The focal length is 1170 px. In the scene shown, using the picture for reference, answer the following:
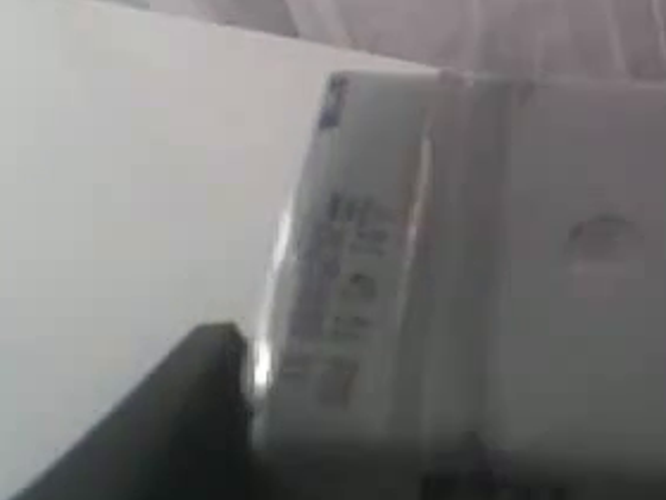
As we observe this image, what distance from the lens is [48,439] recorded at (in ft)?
2.004

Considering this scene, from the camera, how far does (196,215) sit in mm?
697

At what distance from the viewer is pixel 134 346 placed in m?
0.638

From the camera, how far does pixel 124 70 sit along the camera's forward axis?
83.2 centimetres

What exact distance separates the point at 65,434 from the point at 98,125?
251 millimetres

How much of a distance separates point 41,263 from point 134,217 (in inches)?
2.22

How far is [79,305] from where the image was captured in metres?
0.673

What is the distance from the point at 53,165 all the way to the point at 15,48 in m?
0.164

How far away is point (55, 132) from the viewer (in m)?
0.800

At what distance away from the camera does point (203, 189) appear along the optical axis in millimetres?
713

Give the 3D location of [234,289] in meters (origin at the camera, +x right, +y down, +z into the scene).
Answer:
(-0.052, 0.020, 0.645)

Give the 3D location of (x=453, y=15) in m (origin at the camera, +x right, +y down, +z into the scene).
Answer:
(0.089, -0.176, 0.869)

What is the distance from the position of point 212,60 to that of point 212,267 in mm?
204

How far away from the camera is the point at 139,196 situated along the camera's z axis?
0.727 metres

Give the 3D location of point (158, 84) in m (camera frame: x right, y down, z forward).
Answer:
(-0.118, -0.113, 0.808)

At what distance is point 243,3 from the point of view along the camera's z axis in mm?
1041
